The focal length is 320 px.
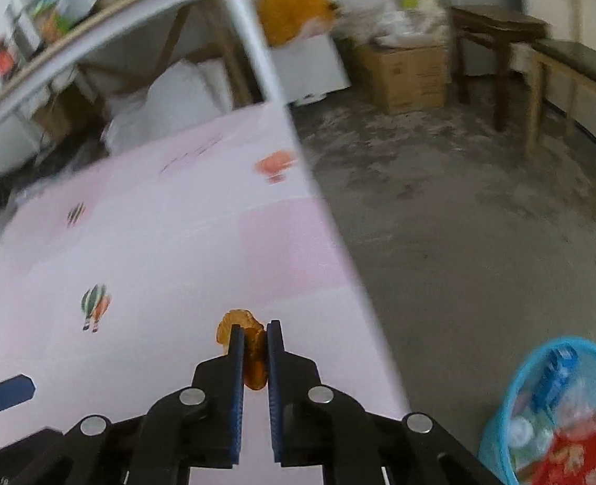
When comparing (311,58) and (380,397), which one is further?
(311,58)

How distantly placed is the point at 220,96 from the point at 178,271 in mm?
1133

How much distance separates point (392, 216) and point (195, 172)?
2.196 ft

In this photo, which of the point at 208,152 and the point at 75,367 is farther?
the point at 208,152

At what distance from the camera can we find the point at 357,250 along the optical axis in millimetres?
839

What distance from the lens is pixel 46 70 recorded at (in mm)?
496

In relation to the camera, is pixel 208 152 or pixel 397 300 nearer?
pixel 208 152

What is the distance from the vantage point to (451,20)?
0.958 m

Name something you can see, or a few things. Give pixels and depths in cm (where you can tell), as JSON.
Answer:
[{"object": "blue trash basket", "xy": [513, 413]}, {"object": "concrete floor", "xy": [492, 235], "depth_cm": 75.5}, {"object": "orange peel", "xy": [251, 355]}, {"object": "white shelf table", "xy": [133, 14], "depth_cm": 47.3}, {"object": "red snack bag", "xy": [581, 475]}, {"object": "blue carton", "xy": [560, 371]}]

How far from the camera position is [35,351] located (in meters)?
0.216

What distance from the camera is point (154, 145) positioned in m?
0.451

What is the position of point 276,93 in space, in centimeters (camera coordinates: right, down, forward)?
(-4.1, -33.7, 67.5)

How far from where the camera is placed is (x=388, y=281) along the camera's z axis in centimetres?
75.3

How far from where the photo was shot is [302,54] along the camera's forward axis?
1.308 meters

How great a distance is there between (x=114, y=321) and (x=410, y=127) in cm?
122.6

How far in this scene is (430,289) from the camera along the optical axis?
708 millimetres

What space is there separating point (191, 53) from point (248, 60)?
1.000 feet

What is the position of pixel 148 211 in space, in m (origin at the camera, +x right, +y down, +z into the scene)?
(-0.159, -0.034, 0.317)
